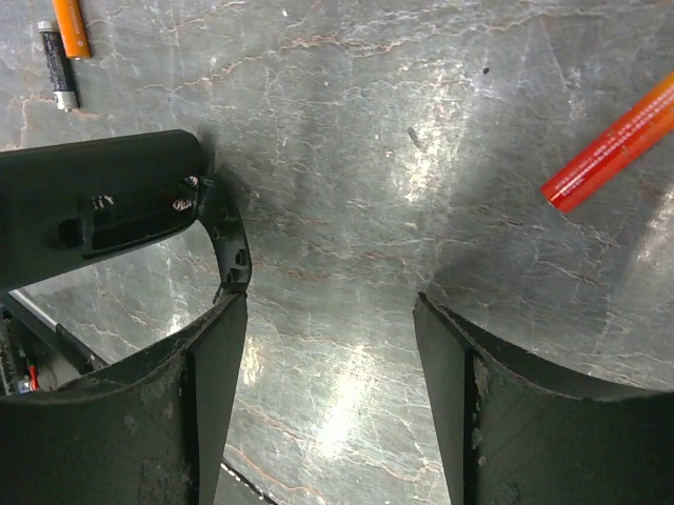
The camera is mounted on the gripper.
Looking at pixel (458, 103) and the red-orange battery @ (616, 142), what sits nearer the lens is the red-orange battery @ (616, 142).
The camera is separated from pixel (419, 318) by 0.14 metres.
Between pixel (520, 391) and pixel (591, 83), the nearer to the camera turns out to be pixel (520, 391).
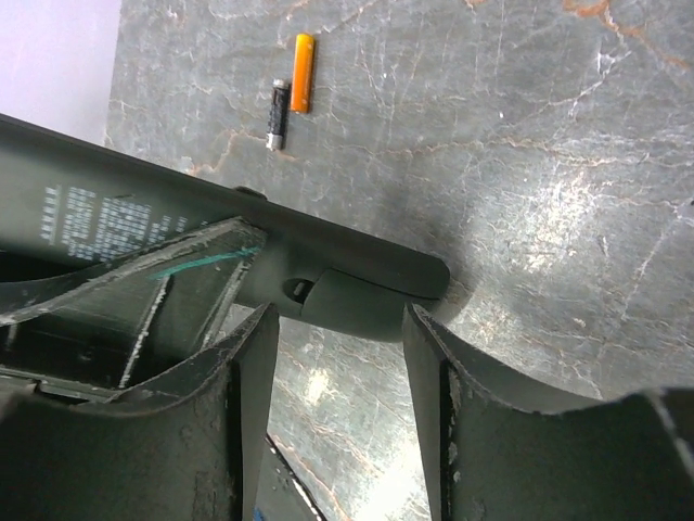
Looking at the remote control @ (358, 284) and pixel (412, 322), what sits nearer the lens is pixel (412, 322).
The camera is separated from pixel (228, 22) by 0.31 metres.
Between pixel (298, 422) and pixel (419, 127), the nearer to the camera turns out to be pixel (419, 127).
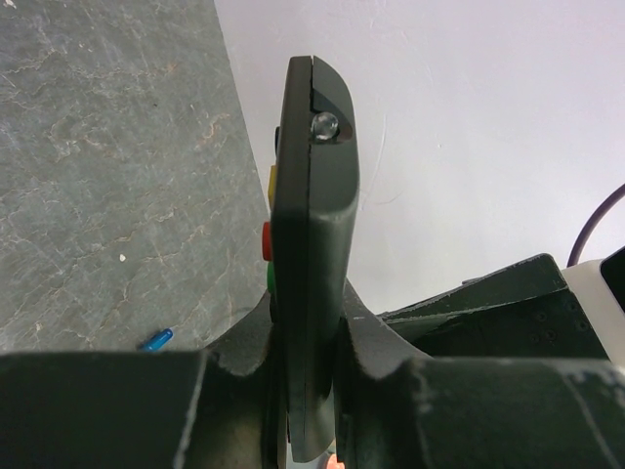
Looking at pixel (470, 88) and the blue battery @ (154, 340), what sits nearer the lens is the blue battery @ (154, 340).
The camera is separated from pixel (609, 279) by 0.20 metres.
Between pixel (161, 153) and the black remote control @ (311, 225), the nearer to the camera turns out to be the black remote control @ (311, 225).
